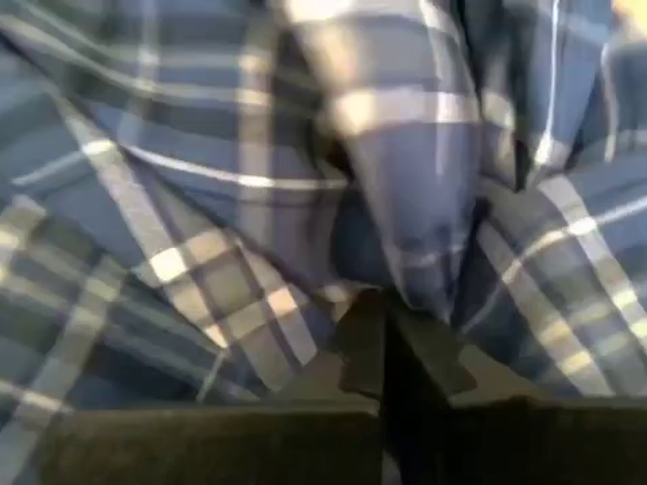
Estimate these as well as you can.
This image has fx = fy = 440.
The spot at pixel x=386, y=319 is at a depth of 86 mm.
Relative to the camera, the spot at pixel x=507, y=371 sits at a depth of 65 mm.
The spot at pixel x=468, y=348 is at a depth of 73 mm.
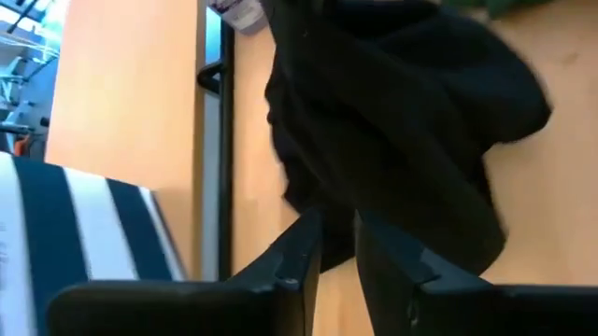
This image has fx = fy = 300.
The spot at pixel x=489, y=275 is at a depth of 306 mm.
Relative to the camera, the spot at pixel x=199, y=15 sits at a depth of 639 mm.
The spot at pixel x=306, y=90 is at a depth of 180 mm.
